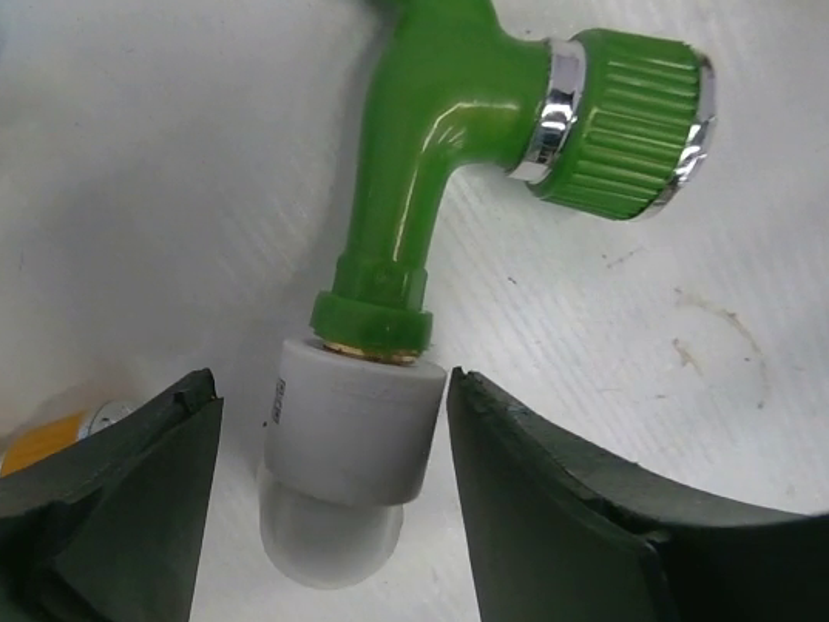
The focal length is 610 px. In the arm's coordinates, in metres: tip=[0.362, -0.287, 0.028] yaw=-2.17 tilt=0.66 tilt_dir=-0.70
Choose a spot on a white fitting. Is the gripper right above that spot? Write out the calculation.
White fitting: at (349, 437)
Spot straight below the gripper: (334, 385)
Offset right in the image ≈ 0.001 m
Offset up in the image ≈ -0.002 m
Image right, in the arm's axes = (cos(yaw), sin(yaw)) = (cos(-2.17), sin(-2.17)) = (-0.564, -0.826)
Image up, in the arm's axes = (-sin(yaw), cos(yaw)) = (0.826, -0.564)
Move = offset right × image right + offset up × image up = 0.001 × (-0.564, -0.826) + (-0.002) × (0.826, -0.564) = (-0.002, 0.000) m
Goal = tip + move = (0.362, -0.287) + (-0.002, 0.000) = (0.360, -0.287) m
Distance to move = √((-0.002)² + 0.000²) = 0.002 m
Lined up (within 0.02 m)? 0.002 < 0.02, so yes
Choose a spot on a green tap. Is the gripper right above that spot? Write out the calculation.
Green tap: at (601, 119)
Spot straight below the gripper: (334, 385)
Offset right in the image ≈ 0.052 m
Offset up in the image ≈ 0.061 m
Image right, in the arm's axes = (cos(yaw), sin(yaw)) = (cos(-2.17), sin(-2.17)) = (-0.564, -0.826)
Image up, in the arm's axes = (-sin(yaw), cos(yaw)) = (0.826, -0.564)
Move = offset right × image right + offset up × image up = 0.052 × (-0.564, -0.826) + 0.061 × (0.826, -0.564) = (0.021, -0.077) m
Goal = tip + move = (0.362, -0.287) + (0.021, -0.077) = (0.383, -0.364) m
Distance to move = √(0.021² + (-0.077)²) = 0.080 m
Lined up (within 0.02 m)? 0.080 ≥ 0.02, so no
